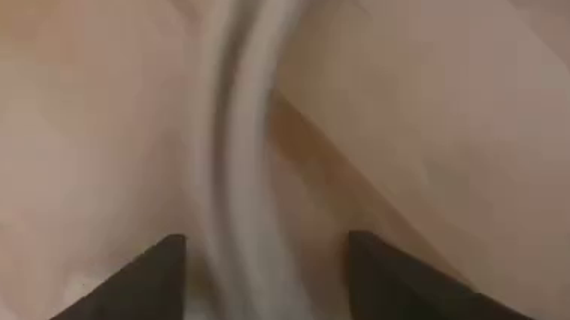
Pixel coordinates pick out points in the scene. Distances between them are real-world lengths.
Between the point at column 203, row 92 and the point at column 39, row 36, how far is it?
Approximately 45 millimeters
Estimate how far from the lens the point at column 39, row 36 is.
Approximately 111 millimeters
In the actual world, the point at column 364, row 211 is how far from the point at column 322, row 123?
Approximately 21 millimeters
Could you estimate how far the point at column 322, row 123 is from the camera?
Approximately 109 millimeters
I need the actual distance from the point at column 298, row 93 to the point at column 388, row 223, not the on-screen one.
Approximately 35 millimeters
